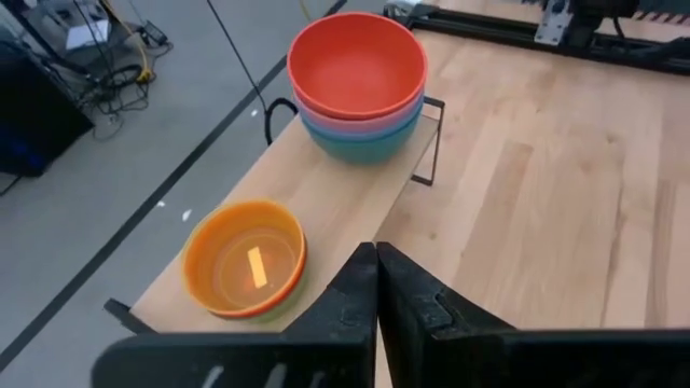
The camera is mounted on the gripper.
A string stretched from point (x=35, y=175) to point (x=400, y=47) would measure 241.1 cm.
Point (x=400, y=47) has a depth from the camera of 40.0 cm.
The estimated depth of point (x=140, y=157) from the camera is 194.7 cm.
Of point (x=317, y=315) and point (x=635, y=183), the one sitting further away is point (x=635, y=183).
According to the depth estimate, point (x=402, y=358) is 7.5 cm from the camera.
